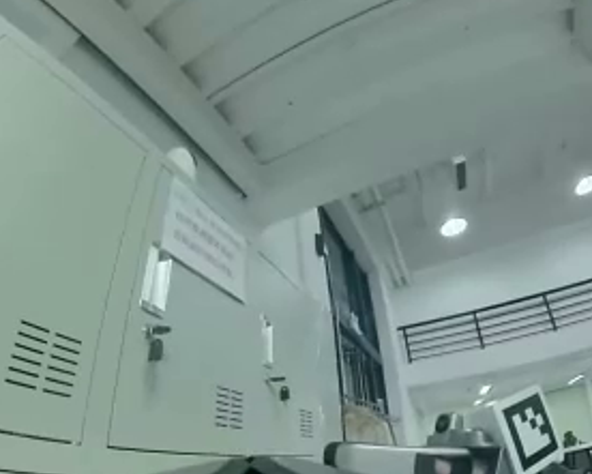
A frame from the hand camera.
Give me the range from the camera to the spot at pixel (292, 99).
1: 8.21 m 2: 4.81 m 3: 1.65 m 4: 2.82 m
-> 3
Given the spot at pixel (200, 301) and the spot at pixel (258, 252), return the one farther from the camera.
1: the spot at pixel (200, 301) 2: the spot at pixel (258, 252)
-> 2
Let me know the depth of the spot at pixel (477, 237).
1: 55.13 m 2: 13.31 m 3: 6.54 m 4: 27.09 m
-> 3
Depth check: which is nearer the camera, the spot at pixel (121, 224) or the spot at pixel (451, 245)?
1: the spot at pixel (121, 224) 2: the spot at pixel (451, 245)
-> 1
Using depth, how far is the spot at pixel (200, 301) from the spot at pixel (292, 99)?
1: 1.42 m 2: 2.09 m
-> 1
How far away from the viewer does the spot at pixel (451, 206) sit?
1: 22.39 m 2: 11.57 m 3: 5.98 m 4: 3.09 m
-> 3
